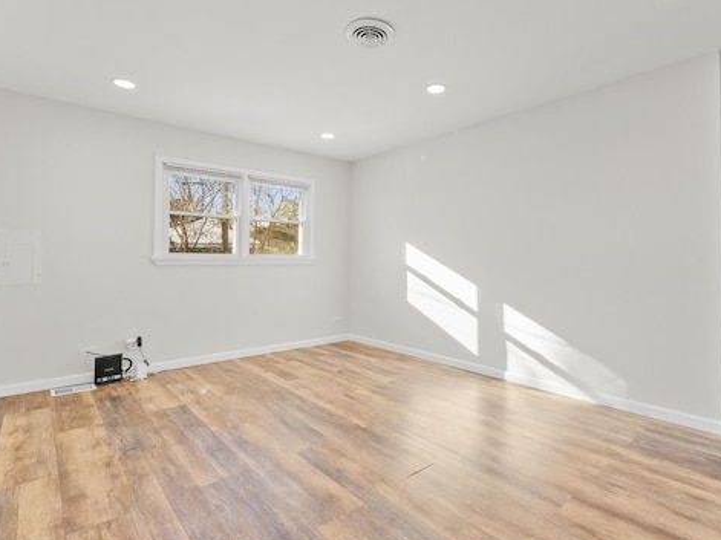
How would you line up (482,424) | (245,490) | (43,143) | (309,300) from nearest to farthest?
(245,490) → (482,424) → (43,143) → (309,300)

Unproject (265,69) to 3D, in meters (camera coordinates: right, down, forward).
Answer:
(-0.70, -1.50, 2.99)

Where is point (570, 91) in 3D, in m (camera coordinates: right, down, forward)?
(1.73, -1.48, 3.16)

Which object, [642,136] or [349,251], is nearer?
[642,136]

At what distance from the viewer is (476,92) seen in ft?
10.7

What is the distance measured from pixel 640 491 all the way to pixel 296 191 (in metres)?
4.64

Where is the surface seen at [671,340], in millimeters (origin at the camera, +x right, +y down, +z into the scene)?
(2222, 499, 2777)

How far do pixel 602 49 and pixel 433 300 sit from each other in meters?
2.85

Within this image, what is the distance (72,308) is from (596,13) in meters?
4.65

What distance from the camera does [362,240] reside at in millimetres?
5612

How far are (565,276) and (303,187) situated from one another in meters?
3.45

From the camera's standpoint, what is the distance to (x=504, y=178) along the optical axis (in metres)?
3.81

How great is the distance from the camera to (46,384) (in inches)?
147

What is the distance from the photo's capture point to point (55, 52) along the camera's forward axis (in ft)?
9.34

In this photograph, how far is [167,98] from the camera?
3.60 meters

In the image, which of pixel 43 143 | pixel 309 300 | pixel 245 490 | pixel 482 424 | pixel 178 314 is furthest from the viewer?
pixel 309 300

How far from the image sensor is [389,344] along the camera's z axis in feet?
17.1

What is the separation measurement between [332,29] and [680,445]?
3.33m

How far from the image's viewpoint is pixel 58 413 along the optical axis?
3184 mm

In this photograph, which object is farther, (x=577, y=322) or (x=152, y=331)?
(x=152, y=331)

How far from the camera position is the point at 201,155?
451 centimetres

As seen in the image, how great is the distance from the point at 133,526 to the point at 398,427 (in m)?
1.56
